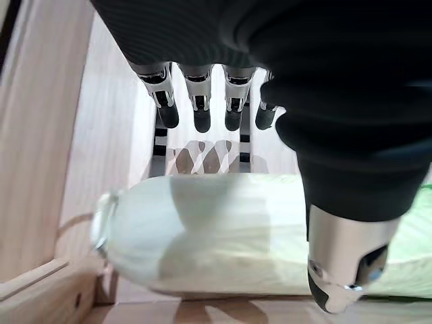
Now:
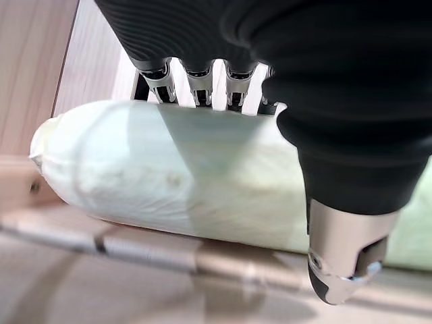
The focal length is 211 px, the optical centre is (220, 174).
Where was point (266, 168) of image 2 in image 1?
[306, 242]
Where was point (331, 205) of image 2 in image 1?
on the gripper
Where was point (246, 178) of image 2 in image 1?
[293, 254]
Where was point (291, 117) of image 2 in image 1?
on the gripper
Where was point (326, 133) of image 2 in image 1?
on the gripper
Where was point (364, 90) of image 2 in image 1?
on the gripper
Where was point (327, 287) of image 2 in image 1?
on the gripper
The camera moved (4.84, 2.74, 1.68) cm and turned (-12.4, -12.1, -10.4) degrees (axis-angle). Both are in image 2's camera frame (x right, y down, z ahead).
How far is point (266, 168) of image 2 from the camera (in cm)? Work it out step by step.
In image 1: (306, 242)
Lens distortion: small
With the camera's turn undone = (306, 242) rotated by (12.4, 12.1, 10.4) degrees = (346, 218)
Disparity in x = 346 − 266 = 80 px
Pixels from centre = 346 − 220 = 126 px
Depth = (focal length × move right − pixels from centre × move ahead) ÷ disparity = (211 × 4.84 − 126 × 1.68) ÷ 80 = (1021.24 − 211.68) ÷ 80 = 809.56 ÷ 80 = 10.1 cm
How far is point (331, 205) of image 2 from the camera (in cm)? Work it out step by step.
In image 1: it moves with the camera, so can't triangulate
Depth ≈ 7.2 cm
